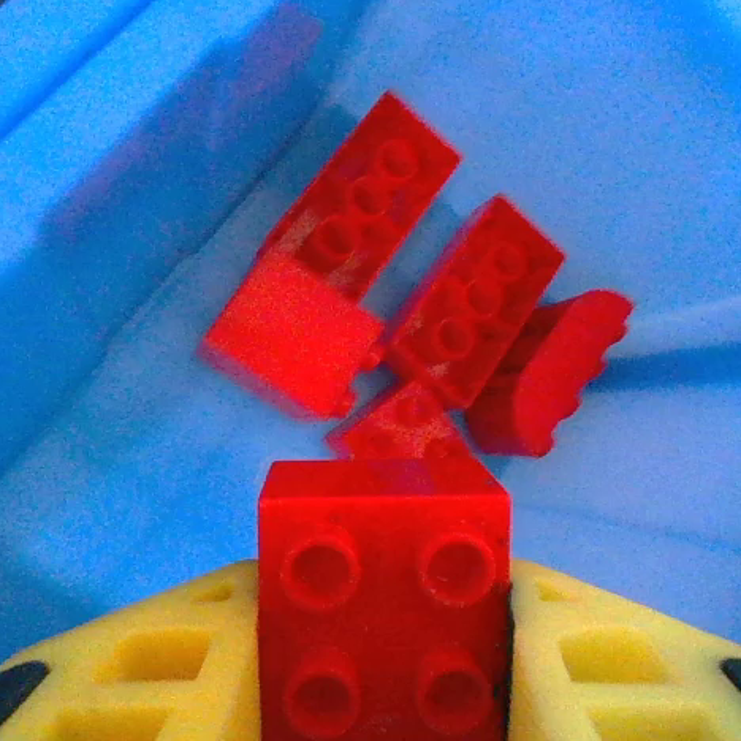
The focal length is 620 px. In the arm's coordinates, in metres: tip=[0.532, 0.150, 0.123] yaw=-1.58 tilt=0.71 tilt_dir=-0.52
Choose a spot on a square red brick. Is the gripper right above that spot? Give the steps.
Square red brick: at (383, 607)
Spot straight below the gripper: (382, 597)
Offset right in the image ~ -0.007 m
Offset up in the image ~ 0.003 m
Image right, in the arm's axes = (cos(yaw), sin(yaw)) = (cos(-1.58), sin(-1.58)) = (-0.009, -1.000)
Image up, in the arm's axes = (-sin(yaw), cos(yaw)) = (1.000, -0.009)
Move = offset right * image right + offset up * image up = -0.007 * (-0.009, -1.000) + 0.003 * (1.000, -0.009) = (0.003, 0.007) m
Goal = tip + move = (0.532, 0.150) + (0.003, 0.007) = (0.535, 0.157) m
Length of the move = sqrt(0.003**2 + 0.007**2) = 0.008 m
Lined up (within 0.02 m)? 0.008 < 0.02, so yes
